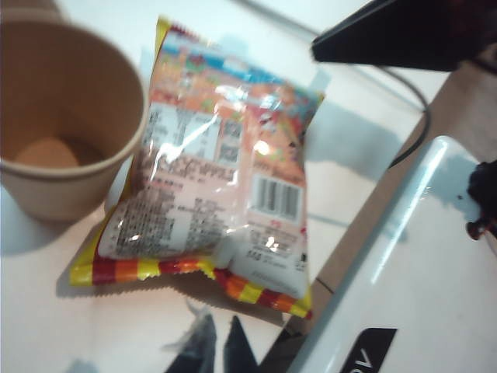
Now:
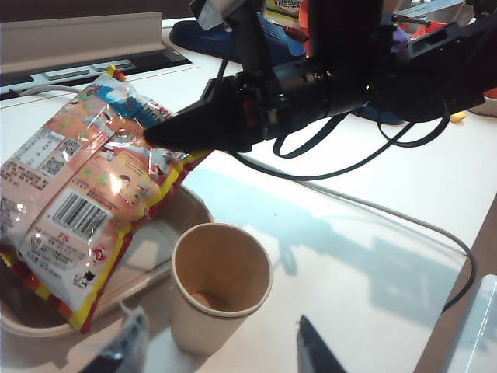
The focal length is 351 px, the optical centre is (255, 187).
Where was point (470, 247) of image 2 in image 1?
[429, 102]
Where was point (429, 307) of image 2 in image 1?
[372, 168]
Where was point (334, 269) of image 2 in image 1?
hidden
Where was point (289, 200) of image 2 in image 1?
[215, 18]
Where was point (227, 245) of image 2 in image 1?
[78, 58]
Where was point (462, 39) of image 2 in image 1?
moved
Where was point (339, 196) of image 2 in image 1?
[287, 21]
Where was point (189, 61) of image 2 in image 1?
out of view
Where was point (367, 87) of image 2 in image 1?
moved
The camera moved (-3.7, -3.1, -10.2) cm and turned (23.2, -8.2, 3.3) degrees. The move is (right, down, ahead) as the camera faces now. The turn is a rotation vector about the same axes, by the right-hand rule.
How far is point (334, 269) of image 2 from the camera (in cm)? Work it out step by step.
Match in image 1: hidden, so can't triangulate
Depth by eye ≈ 41.1 cm
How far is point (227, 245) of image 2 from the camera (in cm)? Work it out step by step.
Match in image 1: (78, 58)
Lens distortion: small
Corrected for the turn = (78, 58) rotated by (-23.2, 8.2, -3.3) degrees = (143, 216)
Shift in x = 143 - 227 = -84 px
Pixels from centre = 143 - 255 = -112 px
Depth = (focal length * move right - pixels from centre * move ahead) / shift = (351 * (-3.7) - (-112) * (-10.2)) / (-84) = (-1298.7 - 1142.4) / (-84) = -2441.1 / (-84) = 29.1 cm
